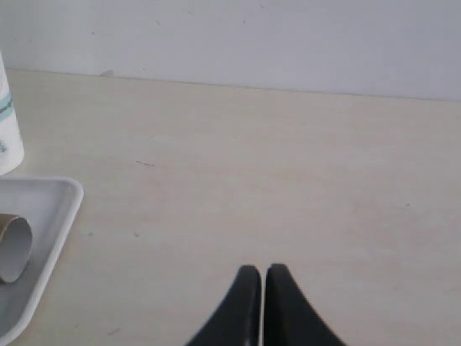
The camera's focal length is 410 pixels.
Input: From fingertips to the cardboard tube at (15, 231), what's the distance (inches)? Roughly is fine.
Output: approx. 10 inches
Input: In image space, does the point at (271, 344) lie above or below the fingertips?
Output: below
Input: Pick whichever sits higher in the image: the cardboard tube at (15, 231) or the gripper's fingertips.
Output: the cardboard tube at (15, 231)
